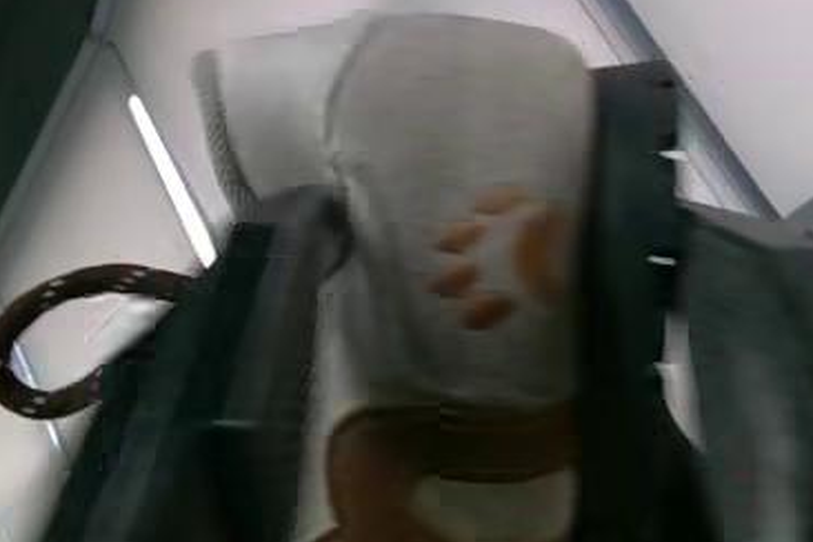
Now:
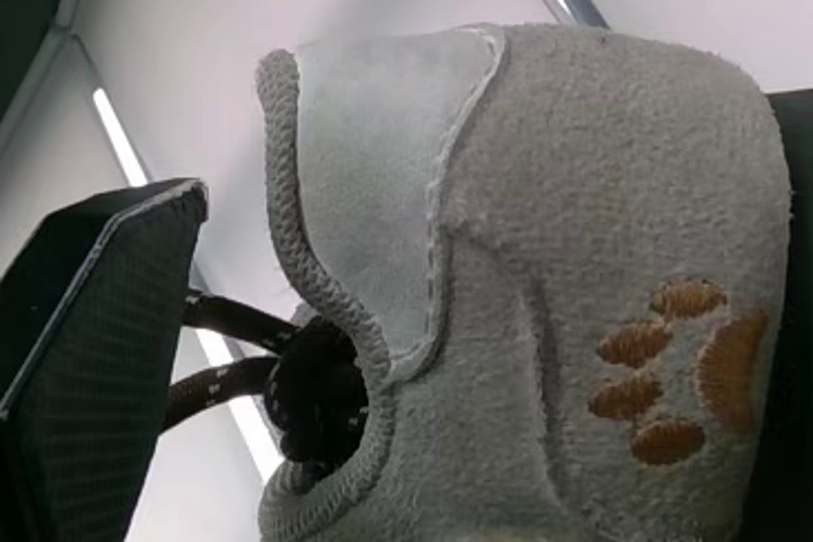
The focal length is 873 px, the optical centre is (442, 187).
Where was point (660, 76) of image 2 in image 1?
moved
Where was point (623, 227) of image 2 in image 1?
moved
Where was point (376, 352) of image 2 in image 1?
moved
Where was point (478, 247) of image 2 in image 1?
moved
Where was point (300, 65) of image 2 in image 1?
moved
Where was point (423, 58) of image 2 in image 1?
moved
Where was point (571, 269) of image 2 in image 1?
moved
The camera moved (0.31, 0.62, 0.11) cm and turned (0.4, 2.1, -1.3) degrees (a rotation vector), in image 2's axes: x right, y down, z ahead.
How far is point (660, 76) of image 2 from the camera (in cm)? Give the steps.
In image 1: it moved, so can't triangulate
Estimated depth ≈ 9.2 cm
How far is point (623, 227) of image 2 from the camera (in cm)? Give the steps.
In image 1: it moved, so can't triangulate
Estimated depth ≈ 8.3 cm
